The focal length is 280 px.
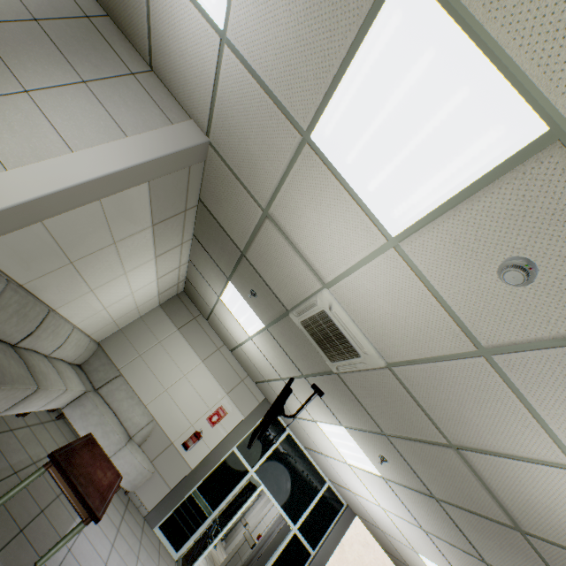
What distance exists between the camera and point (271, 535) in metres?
8.20

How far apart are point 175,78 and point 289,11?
1650 millimetres

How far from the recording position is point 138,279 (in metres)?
4.89

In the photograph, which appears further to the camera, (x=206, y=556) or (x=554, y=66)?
(x=206, y=556)

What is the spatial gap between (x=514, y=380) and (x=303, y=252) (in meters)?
1.92

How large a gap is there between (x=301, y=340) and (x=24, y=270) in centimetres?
319

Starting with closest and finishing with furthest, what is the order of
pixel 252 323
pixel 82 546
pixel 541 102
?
pixel 541 102 → pixel 82 546 → pixel 252 323

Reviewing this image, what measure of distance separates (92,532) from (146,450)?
2445 millimetres

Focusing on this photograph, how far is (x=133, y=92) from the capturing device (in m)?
2.89

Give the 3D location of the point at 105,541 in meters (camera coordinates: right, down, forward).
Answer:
(-2.35, 3.42, 3.75)

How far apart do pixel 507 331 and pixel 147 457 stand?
6.60m

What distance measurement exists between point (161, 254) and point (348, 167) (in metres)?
3.63

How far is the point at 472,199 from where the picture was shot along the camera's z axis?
60.3 inches

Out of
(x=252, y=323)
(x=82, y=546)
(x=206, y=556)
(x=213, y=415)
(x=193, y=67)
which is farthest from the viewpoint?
(x=206, y=556)

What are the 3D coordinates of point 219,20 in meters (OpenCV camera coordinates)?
(-0.47, -1.93, 2.09)

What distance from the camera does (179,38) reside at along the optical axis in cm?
249

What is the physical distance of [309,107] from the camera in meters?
1.94

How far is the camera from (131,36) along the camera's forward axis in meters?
3.00

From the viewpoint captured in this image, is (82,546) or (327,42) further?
(82,546)

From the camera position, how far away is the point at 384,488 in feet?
15.4

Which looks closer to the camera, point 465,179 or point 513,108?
point 513,108

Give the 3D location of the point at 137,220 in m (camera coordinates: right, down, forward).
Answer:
(-1.75, -0.75, 3.40)

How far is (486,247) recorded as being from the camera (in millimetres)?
1608
